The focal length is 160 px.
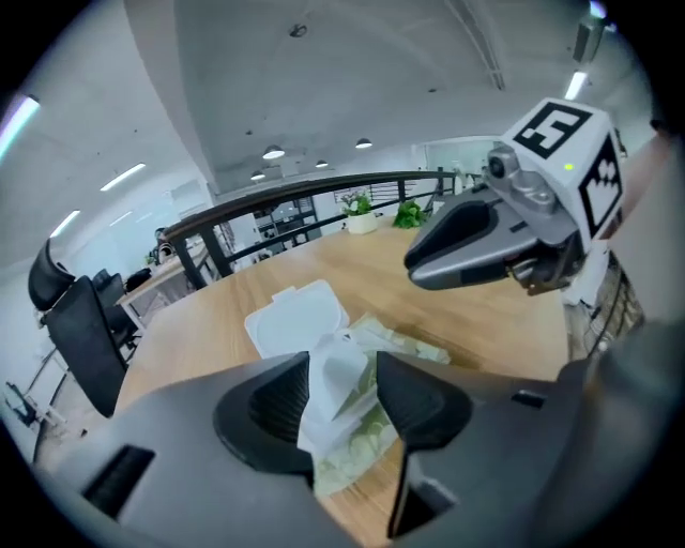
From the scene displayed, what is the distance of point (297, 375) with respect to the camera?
7.7 centimetres

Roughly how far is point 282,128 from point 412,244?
17.501 ft

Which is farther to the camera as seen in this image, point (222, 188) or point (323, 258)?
point (222, 188)

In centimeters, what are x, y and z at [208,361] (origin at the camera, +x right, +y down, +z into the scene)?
(-22.9, 15.1, 21.0)

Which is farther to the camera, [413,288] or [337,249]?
[337,249]

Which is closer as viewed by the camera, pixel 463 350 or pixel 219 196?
pixel 463 350

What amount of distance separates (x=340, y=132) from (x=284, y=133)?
6.499 ft

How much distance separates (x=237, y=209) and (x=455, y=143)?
640.7 cm

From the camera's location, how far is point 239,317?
30.6 centimetres

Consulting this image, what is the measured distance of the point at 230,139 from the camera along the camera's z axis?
286.3cm

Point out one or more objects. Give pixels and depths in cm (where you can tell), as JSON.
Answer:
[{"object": "white wipe", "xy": [333, 387]}, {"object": "pack", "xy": [411, 346], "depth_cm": 12.6}]

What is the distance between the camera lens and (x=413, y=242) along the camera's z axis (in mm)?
155

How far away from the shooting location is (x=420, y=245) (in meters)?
0.144

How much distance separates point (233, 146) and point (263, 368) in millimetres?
5427

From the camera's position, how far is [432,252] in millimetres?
144

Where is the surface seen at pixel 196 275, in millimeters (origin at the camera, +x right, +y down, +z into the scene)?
(-678, 10, 604)

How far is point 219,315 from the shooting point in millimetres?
323

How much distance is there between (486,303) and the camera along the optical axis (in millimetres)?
214
